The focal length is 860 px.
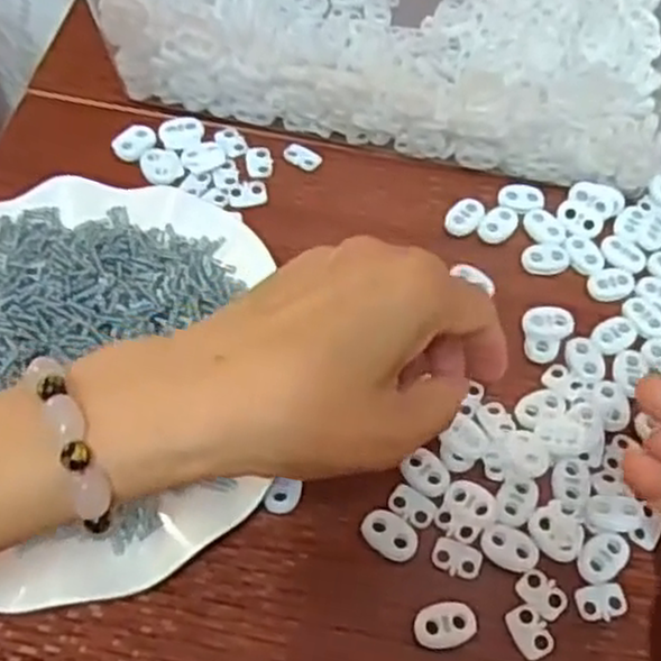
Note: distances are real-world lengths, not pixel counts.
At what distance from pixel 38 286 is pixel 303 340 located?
16.0 cm

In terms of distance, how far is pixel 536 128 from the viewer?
1.360 ft

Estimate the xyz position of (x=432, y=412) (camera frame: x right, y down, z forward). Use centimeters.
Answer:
(3.5, 2.8, 29.5)

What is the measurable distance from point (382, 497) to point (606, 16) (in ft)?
0.971

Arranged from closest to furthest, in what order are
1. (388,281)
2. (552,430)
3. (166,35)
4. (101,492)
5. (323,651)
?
(101,492)
(388,281)
(323,651)
(552,430)
(166,35)

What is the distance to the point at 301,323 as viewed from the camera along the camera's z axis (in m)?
0.262

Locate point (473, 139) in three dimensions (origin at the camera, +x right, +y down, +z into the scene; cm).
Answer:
(7.0, -9.3, 41.6)

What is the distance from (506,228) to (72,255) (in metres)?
0.202

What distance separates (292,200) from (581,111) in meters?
0.150

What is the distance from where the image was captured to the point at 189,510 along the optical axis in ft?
1.050

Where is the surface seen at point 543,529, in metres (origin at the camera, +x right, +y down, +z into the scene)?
(0.084, 0.078, 0.336)

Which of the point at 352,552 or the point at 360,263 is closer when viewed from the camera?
the point at 360,263

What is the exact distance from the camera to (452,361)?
341 millimetres

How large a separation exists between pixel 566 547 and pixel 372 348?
0.425 feet

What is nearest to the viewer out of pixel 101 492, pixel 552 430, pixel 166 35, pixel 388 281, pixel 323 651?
pixel 101 492

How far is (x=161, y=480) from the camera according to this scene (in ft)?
0.785

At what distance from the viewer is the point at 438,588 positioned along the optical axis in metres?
0.326

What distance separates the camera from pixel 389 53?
1.464 ft

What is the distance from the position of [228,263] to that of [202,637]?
0.154 metres

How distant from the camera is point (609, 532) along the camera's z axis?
13.18 inches

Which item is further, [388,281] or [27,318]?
[27,318]

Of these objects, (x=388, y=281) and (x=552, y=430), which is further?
(x=552, y=430)

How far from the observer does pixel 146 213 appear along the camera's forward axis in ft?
1.272
